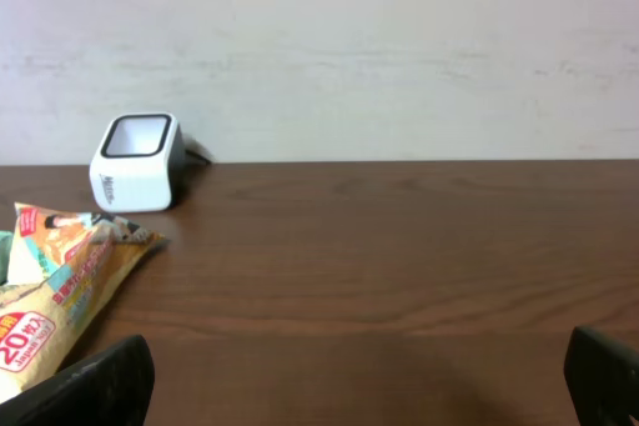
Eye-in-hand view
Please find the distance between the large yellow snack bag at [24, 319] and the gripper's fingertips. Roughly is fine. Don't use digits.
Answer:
Twenty-eight centimetres
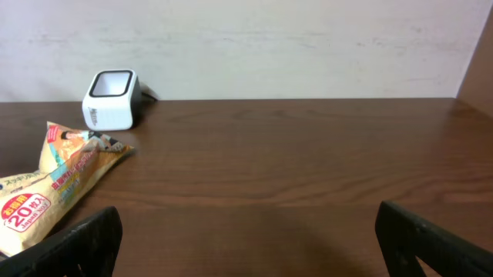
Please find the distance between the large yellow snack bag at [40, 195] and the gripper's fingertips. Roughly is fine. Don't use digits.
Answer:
Twenty-eight centimetres
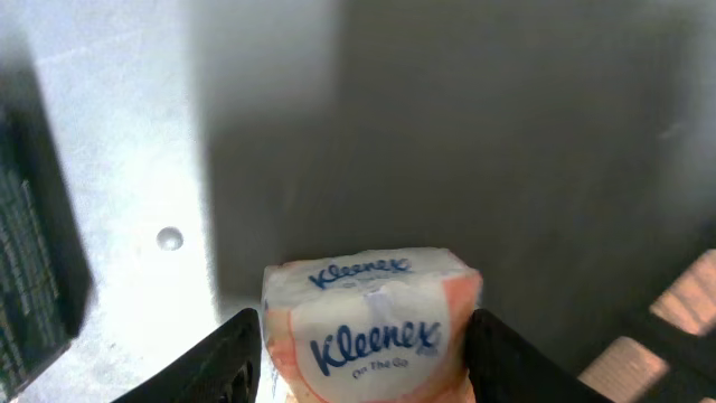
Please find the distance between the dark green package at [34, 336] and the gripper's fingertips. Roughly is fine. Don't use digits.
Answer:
Eight centimetres
